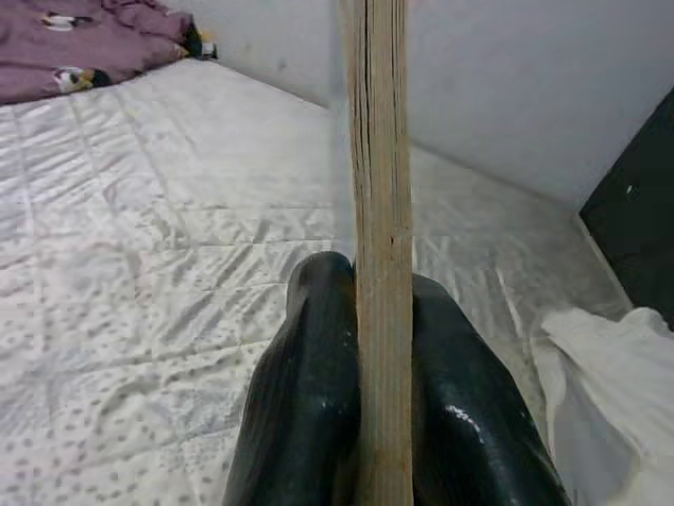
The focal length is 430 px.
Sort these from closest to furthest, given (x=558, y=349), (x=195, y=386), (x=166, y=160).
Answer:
(x=195, y=386)
(x=558, y=349)
(x=166, y=160)

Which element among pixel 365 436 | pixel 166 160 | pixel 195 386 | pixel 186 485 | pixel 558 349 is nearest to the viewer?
pixel 365 436

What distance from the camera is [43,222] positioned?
59.0 cm

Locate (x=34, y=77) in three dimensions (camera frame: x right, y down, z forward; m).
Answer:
(-0.617, -0.355, 0.861)

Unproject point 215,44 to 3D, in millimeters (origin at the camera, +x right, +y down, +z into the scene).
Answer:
(-404, -676, 1382)

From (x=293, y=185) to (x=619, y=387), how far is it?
658 millimetres

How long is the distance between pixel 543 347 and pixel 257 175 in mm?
617

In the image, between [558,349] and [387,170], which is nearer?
[387,170]

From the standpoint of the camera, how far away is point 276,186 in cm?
87.4

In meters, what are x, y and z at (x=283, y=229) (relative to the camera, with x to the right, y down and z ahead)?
(-0.100, -0.042, 0.763)

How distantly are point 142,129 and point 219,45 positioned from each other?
644 millimetres

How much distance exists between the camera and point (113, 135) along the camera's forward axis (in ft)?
2.73

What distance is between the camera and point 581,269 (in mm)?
1039

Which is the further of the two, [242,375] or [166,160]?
[166,160]

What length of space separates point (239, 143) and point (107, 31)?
0.58 meters

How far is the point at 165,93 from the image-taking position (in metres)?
1.06

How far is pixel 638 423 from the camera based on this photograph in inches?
18.34

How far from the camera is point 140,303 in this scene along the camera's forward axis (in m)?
0.53

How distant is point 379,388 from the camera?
0.204 feet

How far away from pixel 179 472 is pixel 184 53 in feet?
4.12

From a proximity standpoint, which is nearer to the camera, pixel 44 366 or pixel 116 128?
pixel 44 366

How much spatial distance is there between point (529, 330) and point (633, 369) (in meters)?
0.24

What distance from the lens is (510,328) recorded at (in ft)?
2.47
